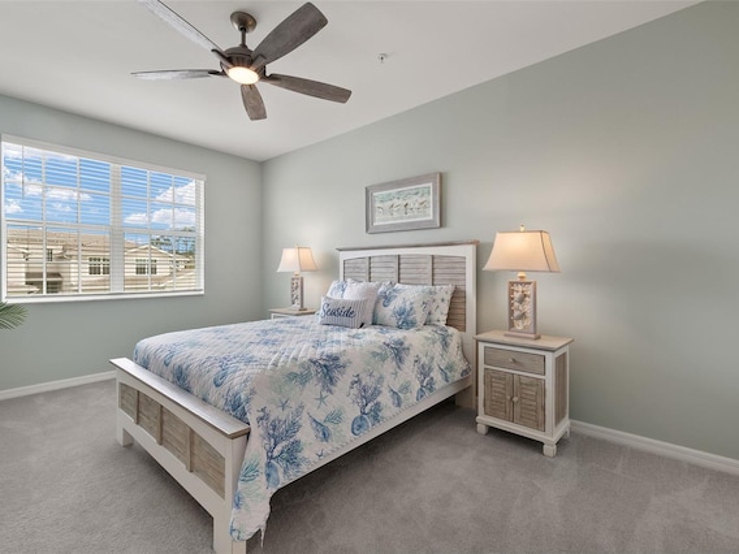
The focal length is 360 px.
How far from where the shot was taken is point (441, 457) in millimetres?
2249

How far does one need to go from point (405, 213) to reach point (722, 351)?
251cm

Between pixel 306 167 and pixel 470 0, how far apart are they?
288cm

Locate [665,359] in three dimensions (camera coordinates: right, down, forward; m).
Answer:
(1.88, 0.52, 2.28)

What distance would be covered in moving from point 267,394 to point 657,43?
3.10 metres

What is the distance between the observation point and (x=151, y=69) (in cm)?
284

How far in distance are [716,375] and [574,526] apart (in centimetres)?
134

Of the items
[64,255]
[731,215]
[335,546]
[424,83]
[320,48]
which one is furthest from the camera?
[64,255]

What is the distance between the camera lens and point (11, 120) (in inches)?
132

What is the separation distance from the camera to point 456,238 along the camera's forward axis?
324 centimetres

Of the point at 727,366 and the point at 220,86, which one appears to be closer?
the point at 727,366

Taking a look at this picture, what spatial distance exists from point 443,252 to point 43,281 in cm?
383

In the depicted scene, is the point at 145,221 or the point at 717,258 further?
the point at 145,221

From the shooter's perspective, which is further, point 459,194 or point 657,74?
point 459,194

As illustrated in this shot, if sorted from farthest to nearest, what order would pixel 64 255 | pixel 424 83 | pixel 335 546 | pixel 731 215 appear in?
1. pixel 64 255
2. pixel 424 83
3. pixel 731 215
4. pixel 335 546

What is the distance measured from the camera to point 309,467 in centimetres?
168

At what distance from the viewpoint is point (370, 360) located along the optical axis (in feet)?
6.97

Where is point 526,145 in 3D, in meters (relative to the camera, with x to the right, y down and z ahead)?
(1.23, -1.03, 2.83)

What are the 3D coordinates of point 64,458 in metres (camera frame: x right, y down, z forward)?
(-1.87, 1.11, 2.26)

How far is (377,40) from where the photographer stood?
98.1 inches

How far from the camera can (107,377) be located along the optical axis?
12.8 feet

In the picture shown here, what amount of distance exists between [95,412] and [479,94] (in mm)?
4127

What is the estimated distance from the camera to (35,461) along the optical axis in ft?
7.31
